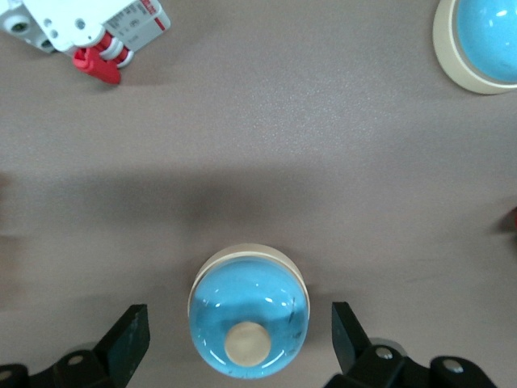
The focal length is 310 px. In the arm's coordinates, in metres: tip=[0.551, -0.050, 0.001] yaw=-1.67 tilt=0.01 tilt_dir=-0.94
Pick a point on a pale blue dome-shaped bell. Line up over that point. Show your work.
Pale blue dome-shaped bell: pixel (248, 301)
Spot straight below the gripper: (239, 309)
Gap right in the image ≈ 0.005 m
Gap up in the image ≈ 0.016 m
Image right, in the arm's axes = (cos(yaw), sin(yaw)) = (cos(-1.67), sin(-1.67)) = (-0.099, -0.995)
Image up, in the arm's axes = (-sin(yaw), cos(yaw)) = (0.995, -0.099)
Move = gap right × image right + gap up × image up = 0.005 × (-0.099, -0.995) + 0.016 × (0.995, -0.099) = (0.015, -0.007) m
Goal = tip + move = (0.551, -0.050) + (0.015, -0.007) = (0.566, -0.057) m
Length of the move = √(0.015² + (-0.007)²) = 0.017 m
Lined up already (within 0.02 m)? 0.017 < 0.02, so yes
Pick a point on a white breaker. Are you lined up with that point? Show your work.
White breaker: pixel (101, 32)
Spot straight below the gripper: (239, 309)
Gap right in the image ≈ -0.051 m
Gap up in the image ≈ 0.129 m
Image right, in the arm's axes = (cos(yaw), sin(yaw)) = (cos(-1.67), sin(-1.67)) = (-0.099, -0.995)
Image up, in the arm's axes = (-sin(yaw), cos(yaw)) = (0.995, -0.099)
Move = gap right × image right + gap up × image up = -0.051 × (-0.099, -0.995) + 0.129 × (0.995, -0.099) = (0.133, 0.038) m
Goal = tip + move = (0.551, -0.050) + (0.133, 0.038) = (0.684, -0.012) m
Length of the move = √(0.133² + 0.038²) = 0.138 m
Lined up (within 0.02 m)? 0.138 ≥ 0.02, so no
